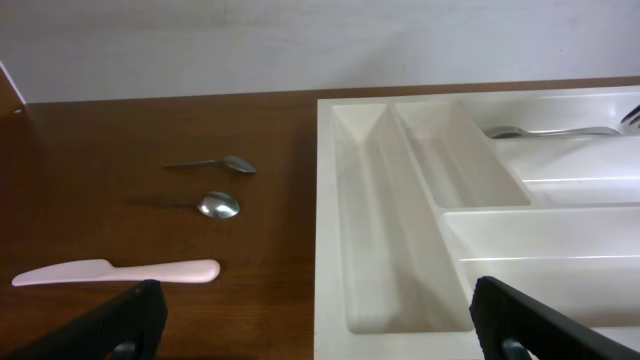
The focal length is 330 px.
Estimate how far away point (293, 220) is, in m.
0.32
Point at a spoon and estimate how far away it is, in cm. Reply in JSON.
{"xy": [232, 160], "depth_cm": 39.7}
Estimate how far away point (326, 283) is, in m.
0.20
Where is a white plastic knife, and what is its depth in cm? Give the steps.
Pixel: (85, 270)
Edges: (22, 273), (219, 269)
Apparent size = sqrt((219 - 22)**2 + (273 - 269)**2) = 197 px
True size ~ 17.5 cm
Depth = focal length * true size / apparent size = 330 * 17.5 / 197 = 29.3 cm
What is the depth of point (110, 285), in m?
0.27
